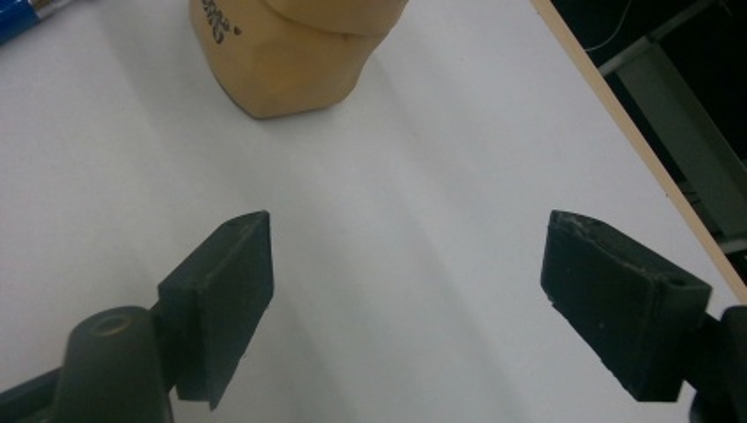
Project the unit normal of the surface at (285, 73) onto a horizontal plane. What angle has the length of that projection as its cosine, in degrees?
4 degrees.

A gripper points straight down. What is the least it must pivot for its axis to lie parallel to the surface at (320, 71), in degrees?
0 degrees.

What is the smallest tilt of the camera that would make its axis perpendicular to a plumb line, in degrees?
54 degrees.

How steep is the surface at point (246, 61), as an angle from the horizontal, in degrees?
87 degrees.

